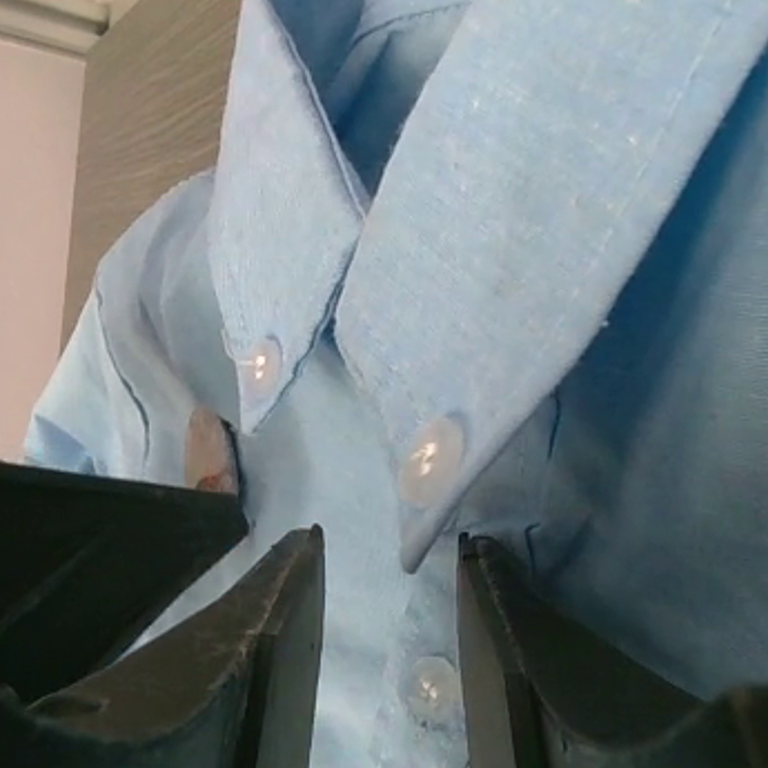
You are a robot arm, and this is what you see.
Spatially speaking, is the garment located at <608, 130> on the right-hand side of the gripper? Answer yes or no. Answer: Yes
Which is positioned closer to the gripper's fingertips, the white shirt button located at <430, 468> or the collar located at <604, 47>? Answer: The white shirt button
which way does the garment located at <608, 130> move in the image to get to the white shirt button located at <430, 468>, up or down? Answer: Down
